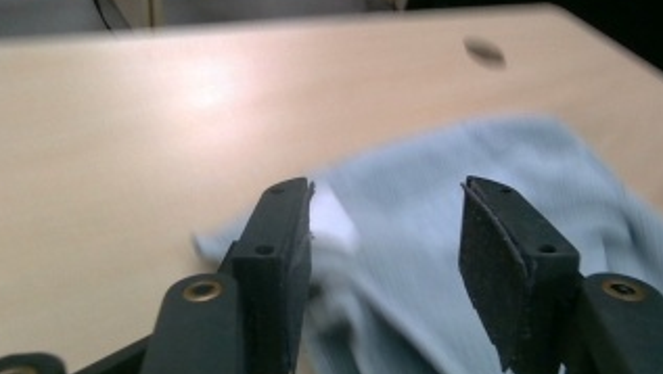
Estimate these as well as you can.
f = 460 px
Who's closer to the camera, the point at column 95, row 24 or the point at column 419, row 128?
the point at column 419, row 128
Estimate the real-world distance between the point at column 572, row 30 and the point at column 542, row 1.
661 millimetres
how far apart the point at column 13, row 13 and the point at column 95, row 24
217 millimetres
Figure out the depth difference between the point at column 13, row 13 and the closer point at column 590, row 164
1000 millimetres
